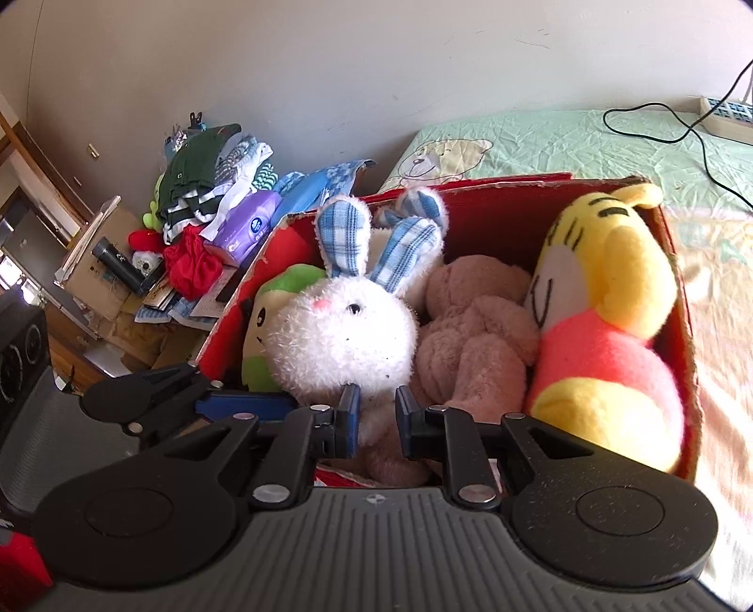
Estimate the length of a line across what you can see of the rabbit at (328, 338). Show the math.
Physical size ~ 7.5 cm
Edges: (268, 336), (415, 343)
Size in the image = sqrt((415 - 268)**2 + (343 - 336)**2) = 147 px
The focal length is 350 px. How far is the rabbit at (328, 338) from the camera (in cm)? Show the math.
Distance from the camera = focal length * physical size / size in the image = 350 * 7.5 / 147 = 17.9 cm
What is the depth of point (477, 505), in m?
0.053
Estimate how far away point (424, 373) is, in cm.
18.7
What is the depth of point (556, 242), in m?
0.172
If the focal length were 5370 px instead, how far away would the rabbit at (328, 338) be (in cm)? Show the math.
Distance from the camera = focal length * physical size / size in the image = 5370 * 7.5 / 147 = 274.0 cm
